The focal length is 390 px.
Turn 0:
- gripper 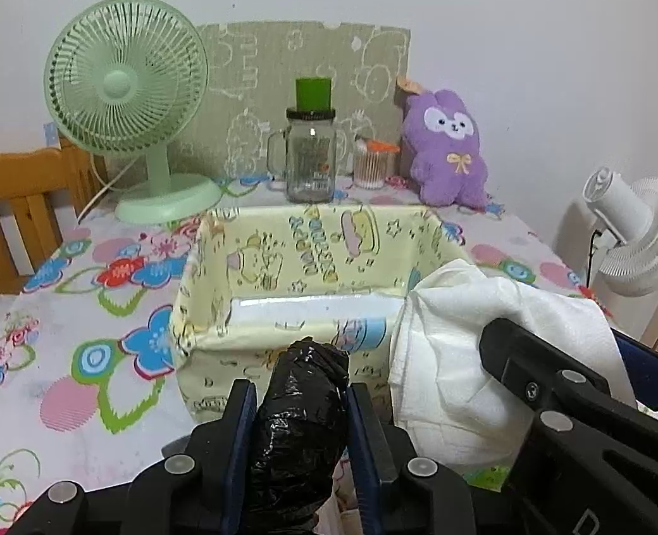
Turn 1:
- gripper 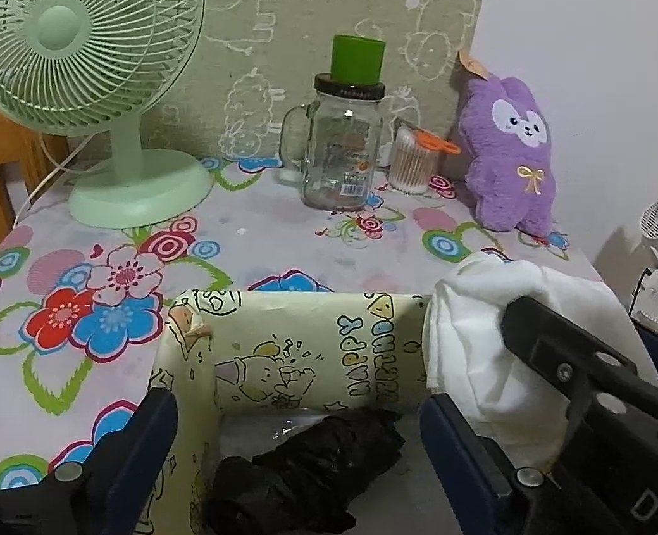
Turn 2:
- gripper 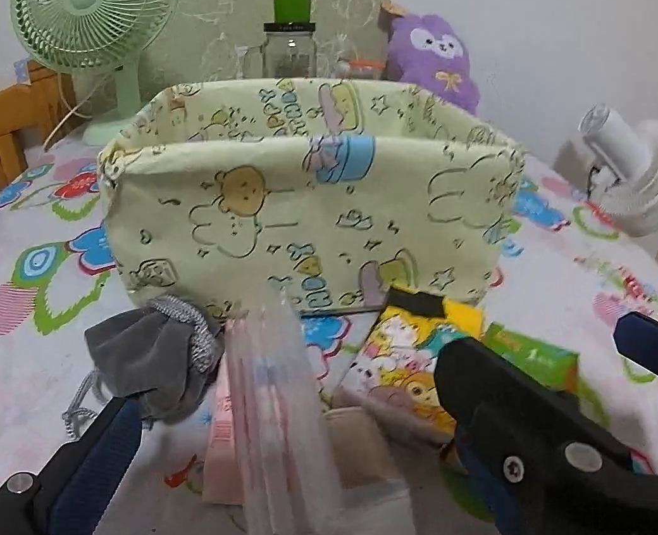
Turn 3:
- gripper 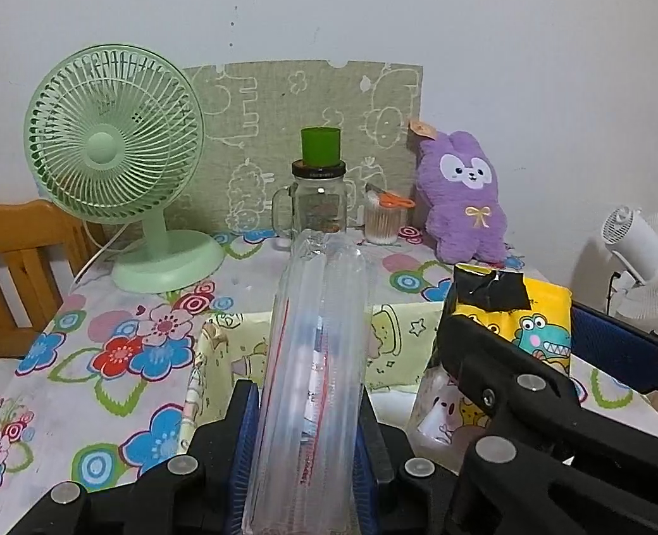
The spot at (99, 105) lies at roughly 12.8 inches from the camera.
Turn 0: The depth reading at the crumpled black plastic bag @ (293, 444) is 3.7 inches.
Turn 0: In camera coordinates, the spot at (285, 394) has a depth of 4.1 inches.
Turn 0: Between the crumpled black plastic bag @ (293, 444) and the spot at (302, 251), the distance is 9.8 inches.
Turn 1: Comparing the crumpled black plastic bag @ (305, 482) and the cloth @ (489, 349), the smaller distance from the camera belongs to the cloth.
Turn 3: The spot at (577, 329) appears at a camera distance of 4.9 inches.
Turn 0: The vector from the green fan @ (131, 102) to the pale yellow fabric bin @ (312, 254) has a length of 11.4 inches.
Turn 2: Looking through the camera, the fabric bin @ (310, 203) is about 6.4 inches away.
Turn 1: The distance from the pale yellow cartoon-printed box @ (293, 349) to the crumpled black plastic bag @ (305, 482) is 2.4 inches.
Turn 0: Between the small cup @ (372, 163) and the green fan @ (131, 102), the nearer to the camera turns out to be the green fan.
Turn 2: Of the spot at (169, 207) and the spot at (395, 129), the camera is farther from the spot at (395, 129).
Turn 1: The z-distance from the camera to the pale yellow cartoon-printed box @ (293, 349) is 6.8 inches.
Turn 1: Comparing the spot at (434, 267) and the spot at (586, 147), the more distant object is the spot at (586, 147).
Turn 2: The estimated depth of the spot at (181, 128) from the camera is 10.1 inches.
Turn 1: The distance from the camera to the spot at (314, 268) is 13.4 inches.
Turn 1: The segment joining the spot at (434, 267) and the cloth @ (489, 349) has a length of 9.9 inches.
